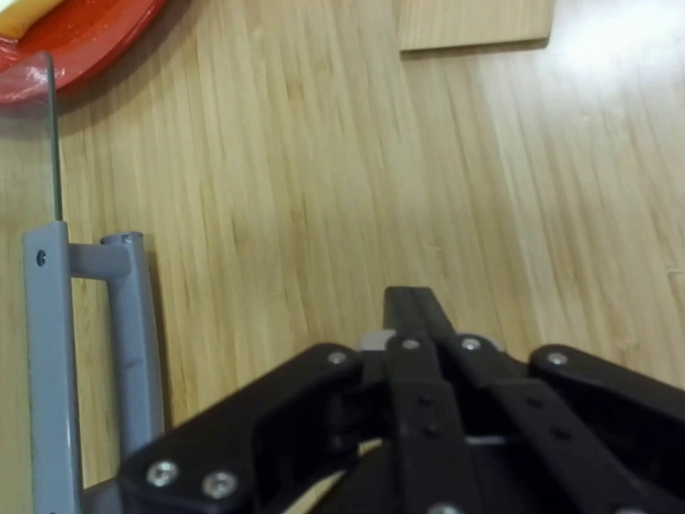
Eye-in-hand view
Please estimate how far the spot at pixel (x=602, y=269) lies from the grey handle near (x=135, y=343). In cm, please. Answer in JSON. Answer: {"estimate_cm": 19.8}
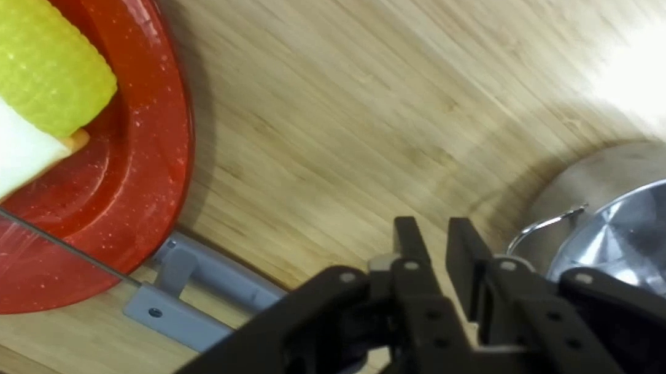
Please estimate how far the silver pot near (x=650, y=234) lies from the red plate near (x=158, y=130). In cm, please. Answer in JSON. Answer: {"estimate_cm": 29.1}
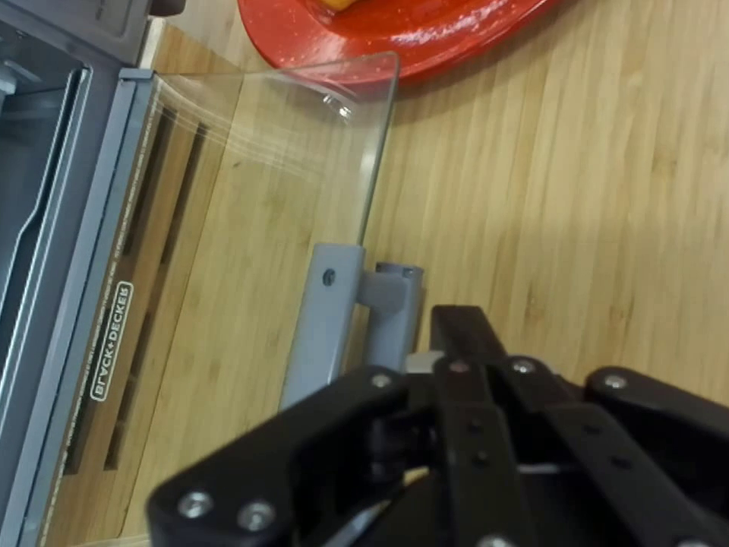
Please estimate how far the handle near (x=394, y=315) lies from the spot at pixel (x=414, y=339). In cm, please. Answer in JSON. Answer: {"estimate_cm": 2.1}
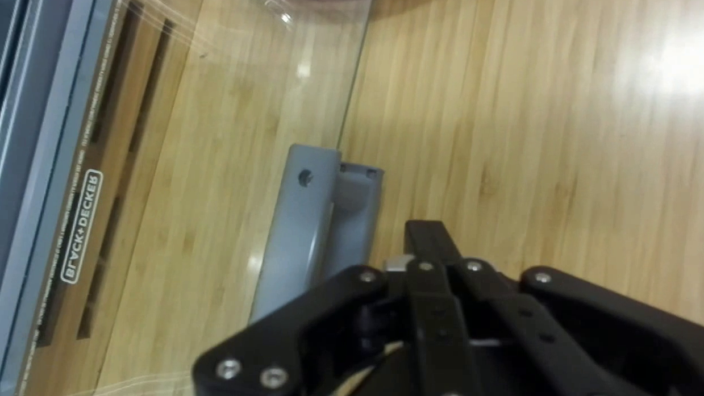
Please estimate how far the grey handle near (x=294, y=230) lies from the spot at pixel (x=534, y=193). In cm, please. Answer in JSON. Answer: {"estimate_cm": 10.8}
